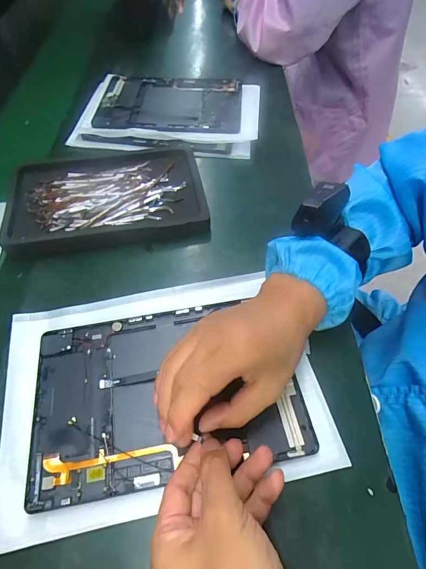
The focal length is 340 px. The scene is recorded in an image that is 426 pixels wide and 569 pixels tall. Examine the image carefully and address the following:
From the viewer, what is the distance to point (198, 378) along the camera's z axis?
22.7 cm

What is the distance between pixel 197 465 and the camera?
251 mm

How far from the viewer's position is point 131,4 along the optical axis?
0.750 meters

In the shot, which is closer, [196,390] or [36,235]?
[196,390]

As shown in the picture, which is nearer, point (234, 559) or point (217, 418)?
point (234, 559)

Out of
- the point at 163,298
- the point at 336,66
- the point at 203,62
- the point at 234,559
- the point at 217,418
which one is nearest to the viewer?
the point at 234,559

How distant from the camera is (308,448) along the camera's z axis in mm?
285

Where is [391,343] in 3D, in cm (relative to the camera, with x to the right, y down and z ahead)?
(20.7, 6.8, 39.7)

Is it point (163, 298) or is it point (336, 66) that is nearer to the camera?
point (163, 298)

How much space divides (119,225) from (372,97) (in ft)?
2.478

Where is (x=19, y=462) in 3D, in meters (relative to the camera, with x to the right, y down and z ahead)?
(-0.158, 0.145, 0.275)

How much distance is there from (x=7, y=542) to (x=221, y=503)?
17.3 cm

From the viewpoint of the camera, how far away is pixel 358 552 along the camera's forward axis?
246 mm

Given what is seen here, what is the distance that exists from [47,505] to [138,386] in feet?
0.359

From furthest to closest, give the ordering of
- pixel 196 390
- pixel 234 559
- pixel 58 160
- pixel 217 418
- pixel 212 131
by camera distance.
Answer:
1. pixel 212 131
2. pixel 58 160
3. pixel 217 418
4. pixel 196 390
5. pixel 234 559

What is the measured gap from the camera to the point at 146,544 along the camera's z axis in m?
0.249

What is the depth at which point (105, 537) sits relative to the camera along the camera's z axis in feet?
0.821

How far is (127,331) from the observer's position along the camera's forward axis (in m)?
0.345

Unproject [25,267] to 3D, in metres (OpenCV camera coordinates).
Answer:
(-0.213, -0.020, 0.382)

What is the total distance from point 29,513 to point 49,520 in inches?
0.66

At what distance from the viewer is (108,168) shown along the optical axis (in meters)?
0.474

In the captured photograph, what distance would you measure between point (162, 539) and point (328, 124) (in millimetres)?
979

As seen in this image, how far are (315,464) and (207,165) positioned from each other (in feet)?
1.305
